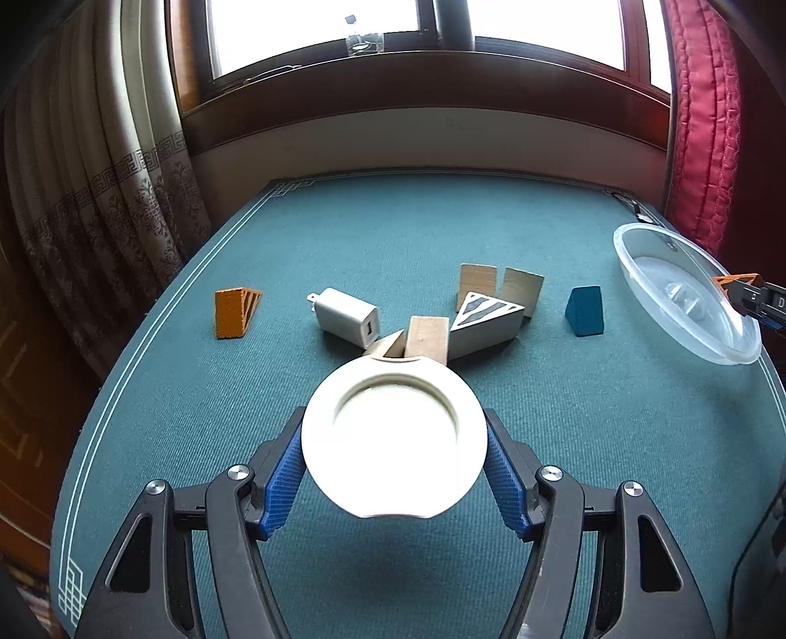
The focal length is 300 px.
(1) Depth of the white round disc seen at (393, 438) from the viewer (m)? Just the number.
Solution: 0.102
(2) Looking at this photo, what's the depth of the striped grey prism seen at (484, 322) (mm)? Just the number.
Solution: 184
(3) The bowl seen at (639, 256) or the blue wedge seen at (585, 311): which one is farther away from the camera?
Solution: bowl
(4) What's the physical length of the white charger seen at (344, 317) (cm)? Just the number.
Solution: 5.8
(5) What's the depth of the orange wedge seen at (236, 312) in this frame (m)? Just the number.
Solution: 0.229
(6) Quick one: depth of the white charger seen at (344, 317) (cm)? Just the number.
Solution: 19.8
